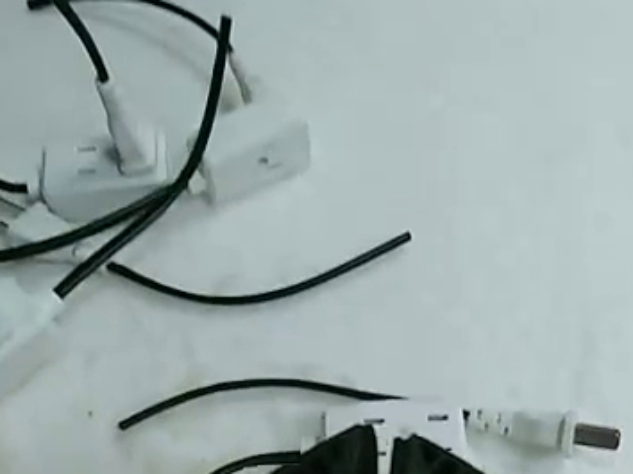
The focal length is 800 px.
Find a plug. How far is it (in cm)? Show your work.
Location: (560, 431)
Edges: (486, 431), (619, 435)
Apparent span = √((619 - 486)² + (435 - 431)²) = 133 px
True span ≈ 4.7 cm
Distance from the camera = focal length · true span / apparent span = 800 · 4.7 / 133 = 28.3 cm
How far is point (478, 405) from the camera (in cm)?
29.8
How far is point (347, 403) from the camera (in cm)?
29.5
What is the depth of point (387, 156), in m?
0.355
